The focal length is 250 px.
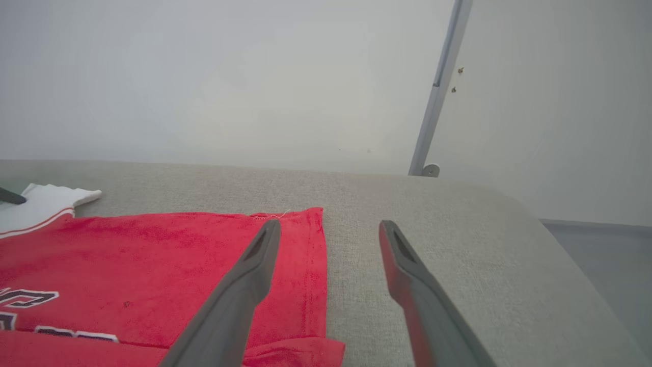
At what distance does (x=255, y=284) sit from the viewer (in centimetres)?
8.1

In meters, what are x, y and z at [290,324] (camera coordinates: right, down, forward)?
(-0.028, 0.095, 0.197)

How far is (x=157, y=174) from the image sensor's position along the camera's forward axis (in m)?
0.37

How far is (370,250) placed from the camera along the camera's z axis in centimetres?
26.3

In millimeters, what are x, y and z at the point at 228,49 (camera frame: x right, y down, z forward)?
(-176, -280, 452)

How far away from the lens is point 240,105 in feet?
1.68

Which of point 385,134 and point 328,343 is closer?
point 328,343

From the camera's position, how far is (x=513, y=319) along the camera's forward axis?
0.21 metres

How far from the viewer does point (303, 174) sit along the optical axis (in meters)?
0.40

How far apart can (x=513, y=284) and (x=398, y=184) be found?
189 mm

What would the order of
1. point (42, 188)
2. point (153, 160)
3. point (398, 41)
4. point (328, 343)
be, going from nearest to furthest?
point (328, 343) < point (42, 188) < point (398, 41) < point (153, 160)

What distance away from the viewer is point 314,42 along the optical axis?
438 mm

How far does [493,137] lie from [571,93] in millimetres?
162

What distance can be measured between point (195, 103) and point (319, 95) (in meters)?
0.26

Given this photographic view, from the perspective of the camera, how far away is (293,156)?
0.57 meters

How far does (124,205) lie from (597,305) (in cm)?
51.8

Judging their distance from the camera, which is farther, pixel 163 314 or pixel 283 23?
pixel 283 23
